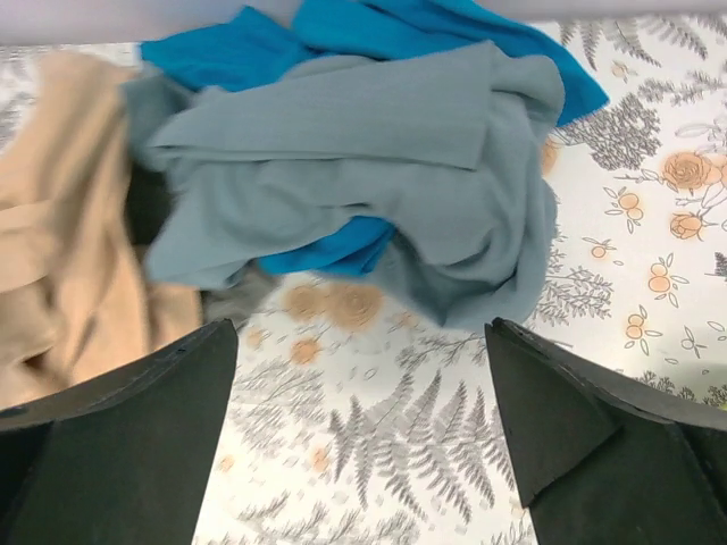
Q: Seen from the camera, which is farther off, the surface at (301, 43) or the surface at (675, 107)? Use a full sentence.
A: Of the pair the surface at (301, 43) and the surface at (675, 107), the one farther out is the surface at (301, 43).
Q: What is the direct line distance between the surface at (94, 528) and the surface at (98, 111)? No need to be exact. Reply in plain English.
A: Straight-line distance, the surface at (94, 528) to the surface at (98, 111): 29 cm.
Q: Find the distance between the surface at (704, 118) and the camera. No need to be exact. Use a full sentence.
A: The surface at (704, 118) is at a depth of 31 cm.
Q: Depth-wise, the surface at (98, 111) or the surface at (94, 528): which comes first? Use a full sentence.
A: Of the surface at (94, 528) and the surface at (98, 111), the one nearer the lens is the surface at (94, 528).
